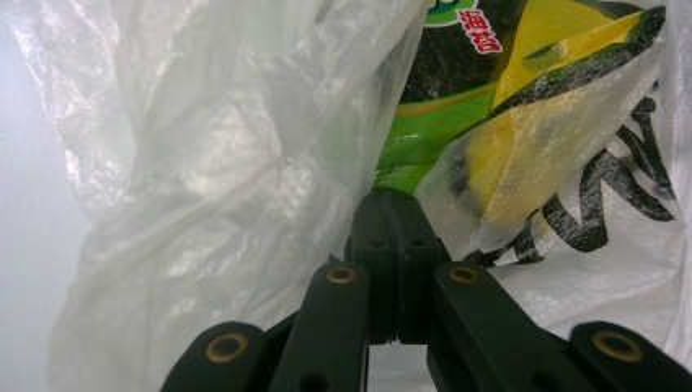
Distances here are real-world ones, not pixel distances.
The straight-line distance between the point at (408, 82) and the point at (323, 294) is 0.06 m.
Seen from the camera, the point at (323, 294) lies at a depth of 0.06 m.
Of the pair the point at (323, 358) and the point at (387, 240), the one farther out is the point at (387, 240).
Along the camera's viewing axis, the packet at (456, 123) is 0.10 m out.
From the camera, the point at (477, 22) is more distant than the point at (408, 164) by 0.02 m.
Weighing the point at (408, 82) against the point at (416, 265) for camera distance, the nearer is the point at (416, 265).
